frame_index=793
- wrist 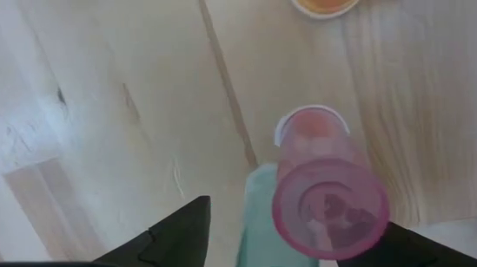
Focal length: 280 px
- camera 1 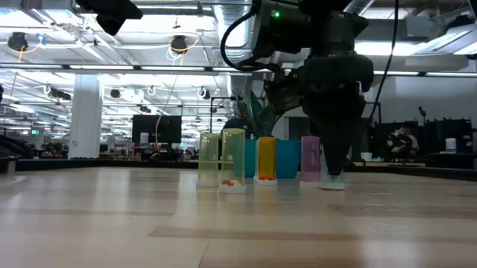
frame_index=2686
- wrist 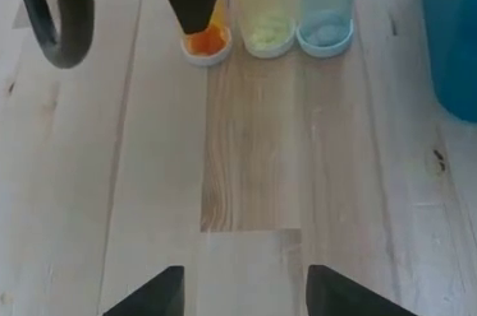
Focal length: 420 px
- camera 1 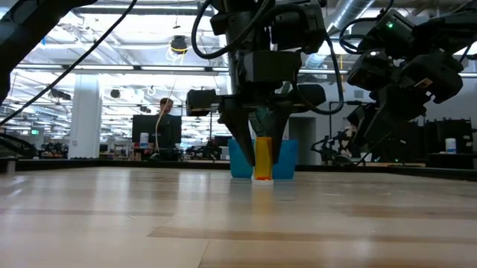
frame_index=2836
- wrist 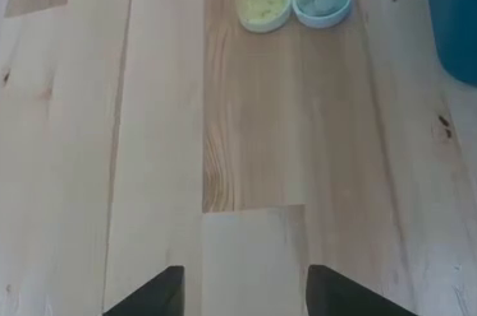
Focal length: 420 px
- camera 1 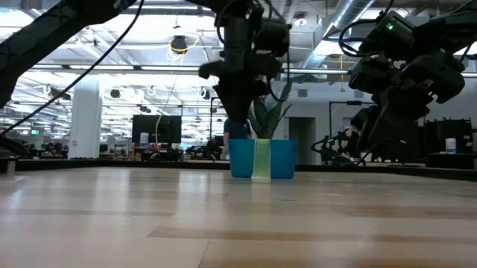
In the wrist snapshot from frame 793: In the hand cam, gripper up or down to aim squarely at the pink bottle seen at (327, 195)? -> up
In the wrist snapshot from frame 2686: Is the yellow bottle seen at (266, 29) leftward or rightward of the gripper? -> right
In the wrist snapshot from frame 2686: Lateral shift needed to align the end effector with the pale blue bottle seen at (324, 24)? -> right: 4.4 cm
